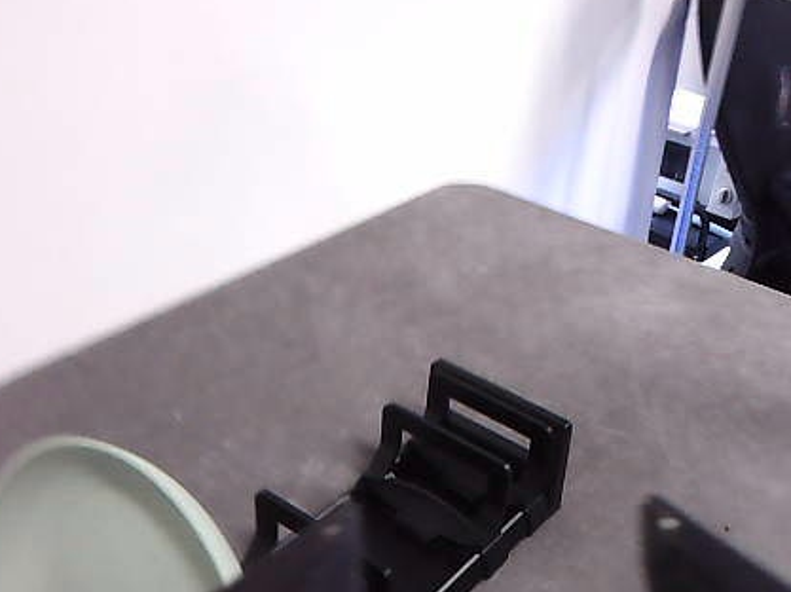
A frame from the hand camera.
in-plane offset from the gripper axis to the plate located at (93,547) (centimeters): left: 19.3, then down: 15.7
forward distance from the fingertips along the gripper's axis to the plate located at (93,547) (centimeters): 23.6
